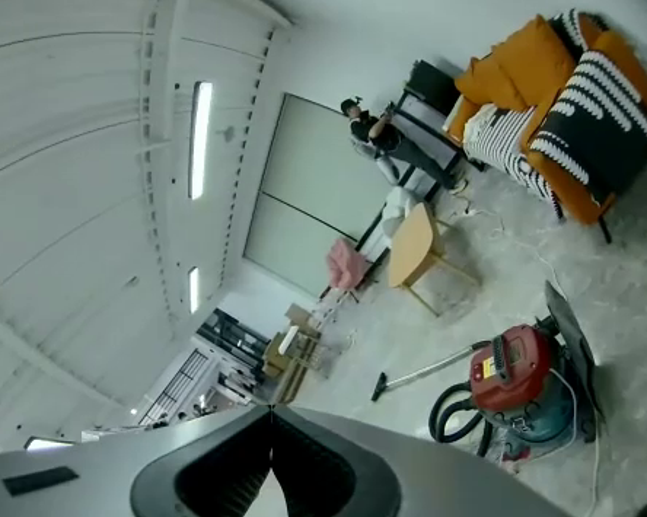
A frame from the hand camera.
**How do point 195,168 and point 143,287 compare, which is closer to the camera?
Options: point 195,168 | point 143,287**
point 195,168

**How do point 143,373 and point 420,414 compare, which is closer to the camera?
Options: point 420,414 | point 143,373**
point 420,414

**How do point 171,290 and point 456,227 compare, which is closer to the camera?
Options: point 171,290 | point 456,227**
point 456,227

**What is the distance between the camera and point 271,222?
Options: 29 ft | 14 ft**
14 ft

